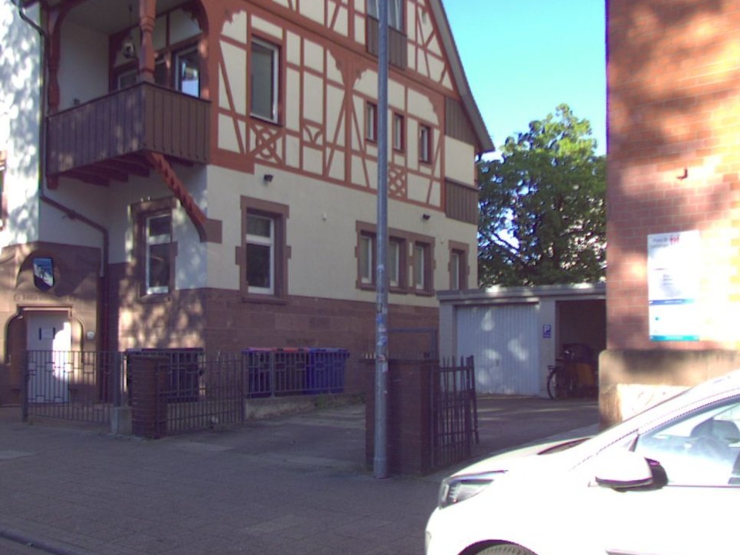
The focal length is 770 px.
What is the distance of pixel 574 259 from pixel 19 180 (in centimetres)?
2754

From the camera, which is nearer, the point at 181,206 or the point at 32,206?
the point at 181,206

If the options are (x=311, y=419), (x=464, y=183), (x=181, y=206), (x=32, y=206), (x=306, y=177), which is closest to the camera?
(x=311, y=419)

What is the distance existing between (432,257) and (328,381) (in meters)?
8.05

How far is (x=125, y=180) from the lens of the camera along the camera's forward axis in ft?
57.0

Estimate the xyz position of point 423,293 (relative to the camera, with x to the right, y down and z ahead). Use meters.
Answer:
(1.52, 0.46, 22.75)

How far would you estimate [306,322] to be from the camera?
59.6 ft

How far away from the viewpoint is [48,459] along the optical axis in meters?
9.93

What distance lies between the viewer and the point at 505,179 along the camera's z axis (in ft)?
121

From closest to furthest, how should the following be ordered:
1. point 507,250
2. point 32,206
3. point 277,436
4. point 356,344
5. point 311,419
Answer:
1. point 277,436
2. point 311,419
3. point 32,206
4. point 356,344
5. point 507,250

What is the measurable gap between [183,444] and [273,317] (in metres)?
6.25

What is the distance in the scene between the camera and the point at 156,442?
11048 millimetres

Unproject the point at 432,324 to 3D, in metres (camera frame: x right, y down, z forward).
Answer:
(1.78, 1.35, 22.76)

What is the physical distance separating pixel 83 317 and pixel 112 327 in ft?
2.39

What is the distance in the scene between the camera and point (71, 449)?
1069 cm

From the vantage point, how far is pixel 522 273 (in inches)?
1475

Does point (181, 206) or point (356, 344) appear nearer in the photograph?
point (181, 206)

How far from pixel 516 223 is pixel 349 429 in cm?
2574

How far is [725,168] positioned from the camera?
6.79m

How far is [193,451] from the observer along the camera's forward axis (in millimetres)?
10557

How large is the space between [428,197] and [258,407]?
35.2 ft

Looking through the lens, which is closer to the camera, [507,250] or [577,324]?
[577,324]

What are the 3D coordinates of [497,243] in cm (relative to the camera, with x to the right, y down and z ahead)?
(622, -157, 3911)
